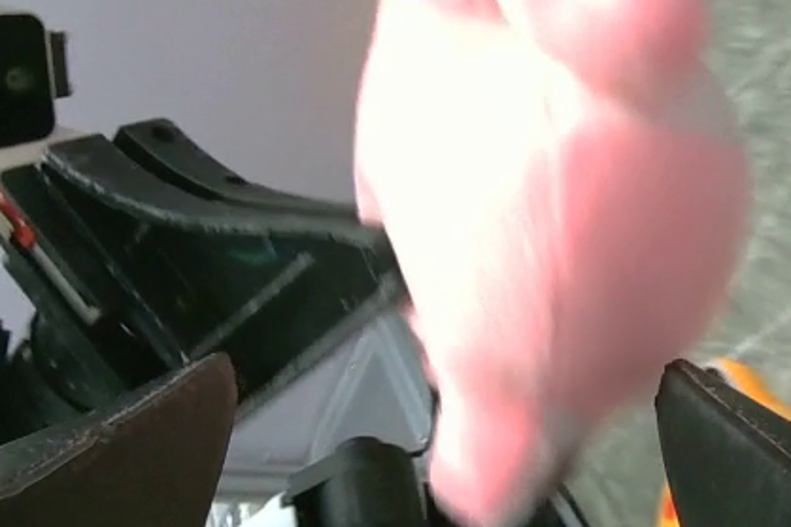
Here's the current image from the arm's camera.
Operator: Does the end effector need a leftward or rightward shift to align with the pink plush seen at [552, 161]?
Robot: Right.
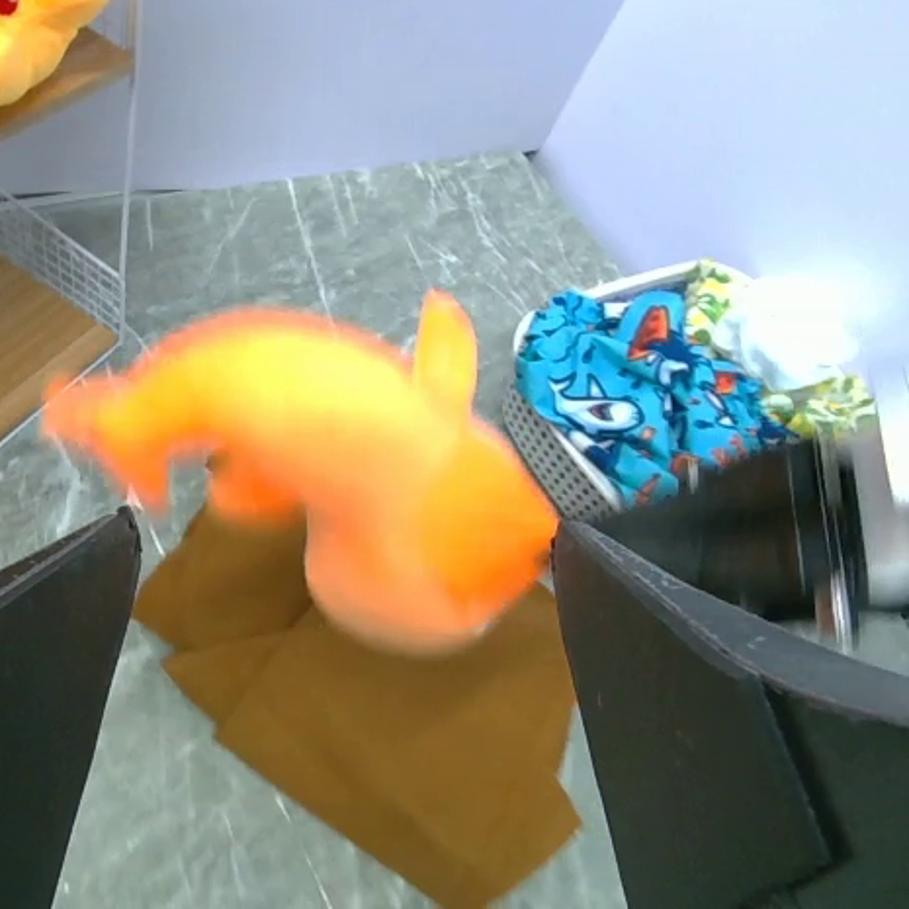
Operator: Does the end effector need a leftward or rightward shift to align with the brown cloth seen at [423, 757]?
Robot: Right.
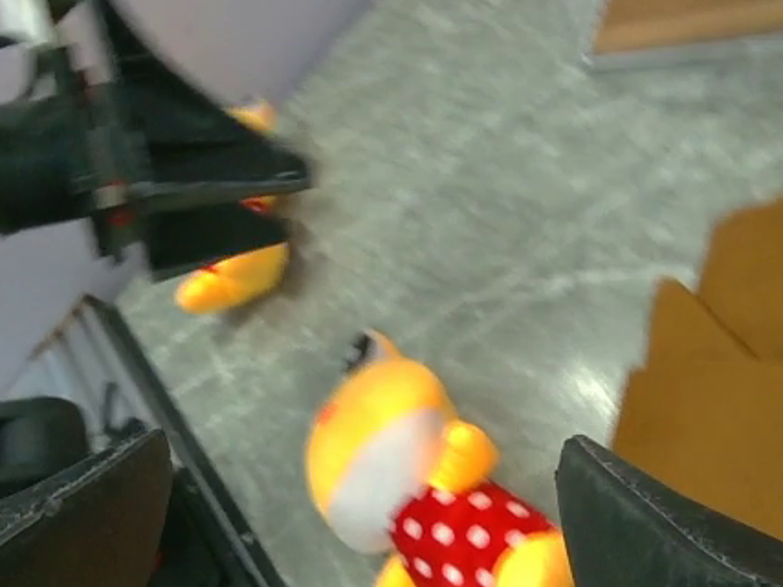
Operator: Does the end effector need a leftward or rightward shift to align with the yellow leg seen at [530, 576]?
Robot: Right.
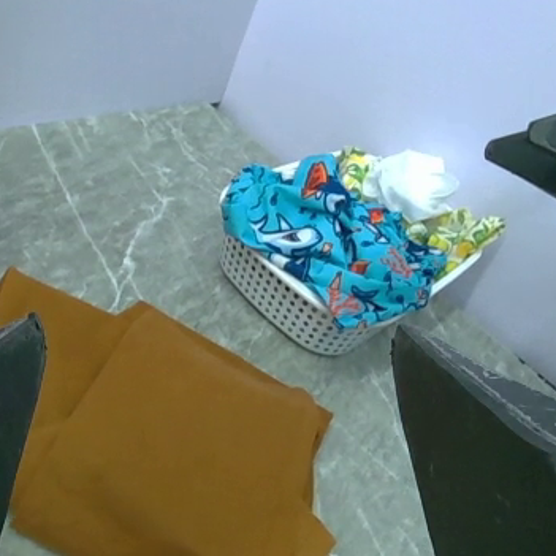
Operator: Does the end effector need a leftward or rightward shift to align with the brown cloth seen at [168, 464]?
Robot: Left.
